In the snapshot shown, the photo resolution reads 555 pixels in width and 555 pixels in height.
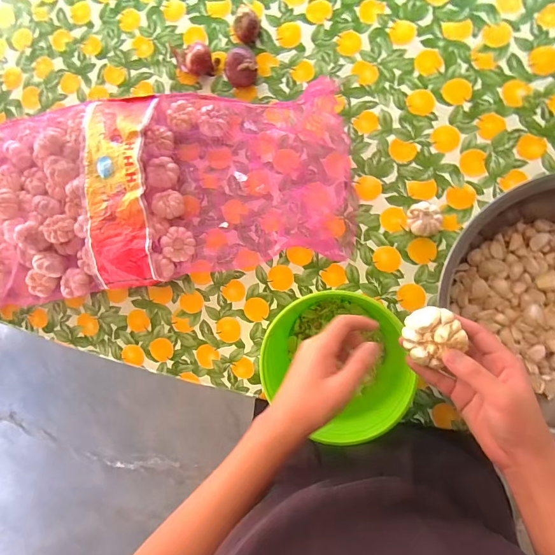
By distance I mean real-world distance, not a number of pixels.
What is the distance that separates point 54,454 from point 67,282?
4.198 feet

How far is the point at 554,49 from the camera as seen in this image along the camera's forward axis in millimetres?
607

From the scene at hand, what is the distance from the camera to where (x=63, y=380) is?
1.511 meters

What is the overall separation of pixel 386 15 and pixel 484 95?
0.744 feet

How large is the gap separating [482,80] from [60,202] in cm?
80.7

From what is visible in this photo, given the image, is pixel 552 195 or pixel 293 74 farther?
pixel 293 74

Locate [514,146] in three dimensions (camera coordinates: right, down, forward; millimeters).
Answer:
(403, -223, 616)

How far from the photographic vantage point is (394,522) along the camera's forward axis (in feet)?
1.022

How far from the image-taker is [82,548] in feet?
4.830

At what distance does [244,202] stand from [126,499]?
1416 mm

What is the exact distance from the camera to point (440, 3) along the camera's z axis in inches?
25.12

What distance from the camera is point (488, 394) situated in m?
0.348

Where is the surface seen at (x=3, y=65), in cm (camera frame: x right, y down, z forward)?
(-57.7, -44.5, 76.2)

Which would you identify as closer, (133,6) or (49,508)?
(133,6)

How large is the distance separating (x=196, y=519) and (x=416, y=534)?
7.66 inches

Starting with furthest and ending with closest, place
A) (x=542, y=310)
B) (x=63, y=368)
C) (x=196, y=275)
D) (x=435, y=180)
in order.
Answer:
(x=63, y=368), (x=196, y=275), (x=435, y=180), (x=542, y=310)

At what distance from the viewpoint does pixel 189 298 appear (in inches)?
27.66

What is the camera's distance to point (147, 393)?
1616mm

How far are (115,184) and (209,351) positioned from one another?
0.349 metres

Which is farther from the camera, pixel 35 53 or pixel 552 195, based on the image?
pixel 35 53

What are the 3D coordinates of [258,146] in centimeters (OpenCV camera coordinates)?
(-3.7, -24.6, 68.2)

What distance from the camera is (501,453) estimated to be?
0.358 meters

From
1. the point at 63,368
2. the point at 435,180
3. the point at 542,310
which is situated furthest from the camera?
the point at 63,368
